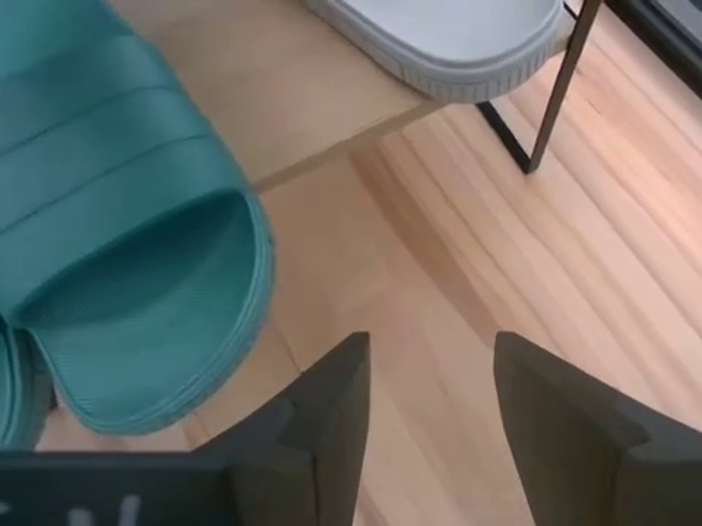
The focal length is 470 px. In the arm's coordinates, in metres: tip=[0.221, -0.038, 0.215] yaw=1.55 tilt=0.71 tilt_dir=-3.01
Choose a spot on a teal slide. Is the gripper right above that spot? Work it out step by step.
Teal slide: pixel (106, 218)
Spot straight below the gripper: (450, 402)
Offset right in the image ≈ -0.116 m
Offset up in the image ≈ 0.052 m
Image right, in the arm's axes = (cos(yaw), sin(yaw)) = (cos(1.55), sin(1.55)) = (0.021, 1.000)
Image up, in the arm's axes = (-sin(yaw), cos(yaw)) = (-1.000, 0.021)
Move = offset right × image right + offset up × image up = -0.116 × (0.021, 1.000) + 0.052 × (-1.000, 0.021) = (-0.054, -0.115) m
Goal = tip + move = (0.221, -0.038) + (-0.054, -0.115) = (0.167, -0.153) m
Length of the move = √((-0.054)² + (-0.115)²) = 0.127 m
Lined up (within 0.02 m)? 0.127 ≥ 0.02, so no
